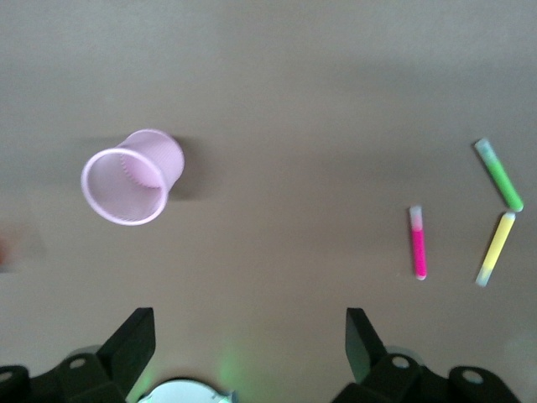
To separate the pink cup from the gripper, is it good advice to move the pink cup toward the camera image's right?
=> no
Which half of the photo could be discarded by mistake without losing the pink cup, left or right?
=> right
